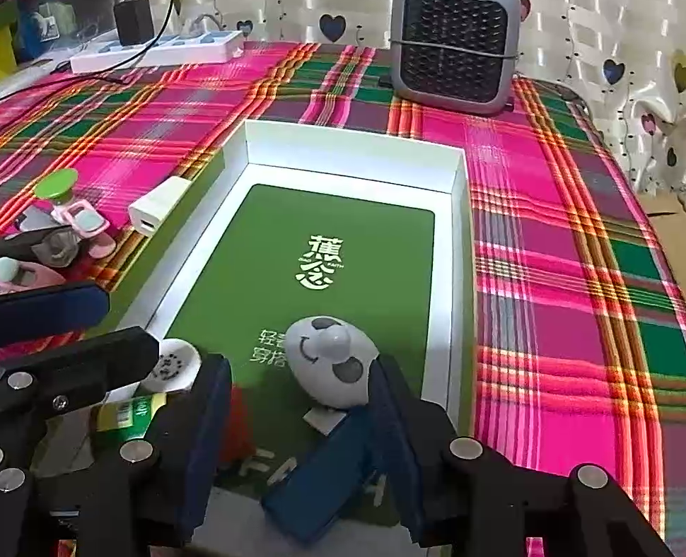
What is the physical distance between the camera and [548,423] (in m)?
0.168

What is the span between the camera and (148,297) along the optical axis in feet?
0.624

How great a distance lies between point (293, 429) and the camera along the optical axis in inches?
6.40

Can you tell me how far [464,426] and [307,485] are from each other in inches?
2.20

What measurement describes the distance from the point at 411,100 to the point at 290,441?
337mm

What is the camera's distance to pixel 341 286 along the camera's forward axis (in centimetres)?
21.8

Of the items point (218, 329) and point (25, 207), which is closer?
point (218, 329)

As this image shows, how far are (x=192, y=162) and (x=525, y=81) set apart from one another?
42.8 centimetres

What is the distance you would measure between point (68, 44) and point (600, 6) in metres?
0.967

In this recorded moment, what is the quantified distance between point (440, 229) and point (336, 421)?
14.1 cm

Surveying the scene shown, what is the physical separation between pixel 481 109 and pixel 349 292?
0.261 m

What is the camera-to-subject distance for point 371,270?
8.93 inches

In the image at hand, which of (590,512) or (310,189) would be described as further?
(310,189)

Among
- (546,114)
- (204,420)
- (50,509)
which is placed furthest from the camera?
(546,114)

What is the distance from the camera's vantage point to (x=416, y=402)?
0.323ft

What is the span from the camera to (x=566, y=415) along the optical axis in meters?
0.169

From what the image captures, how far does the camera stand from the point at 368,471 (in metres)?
0.138

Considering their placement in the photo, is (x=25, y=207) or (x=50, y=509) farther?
(x=25, y=207)

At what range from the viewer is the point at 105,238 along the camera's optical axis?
23.3 centimetres

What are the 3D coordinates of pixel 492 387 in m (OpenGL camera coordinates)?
(0.067, -0.048, -0.181)

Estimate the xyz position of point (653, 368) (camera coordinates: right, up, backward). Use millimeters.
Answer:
(167, -49, -185)

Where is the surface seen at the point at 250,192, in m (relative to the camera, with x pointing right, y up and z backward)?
(-0.059, 0.055, -0.268)

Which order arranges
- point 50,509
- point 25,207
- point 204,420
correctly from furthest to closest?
point 25,207, point 204,420, point 50,509
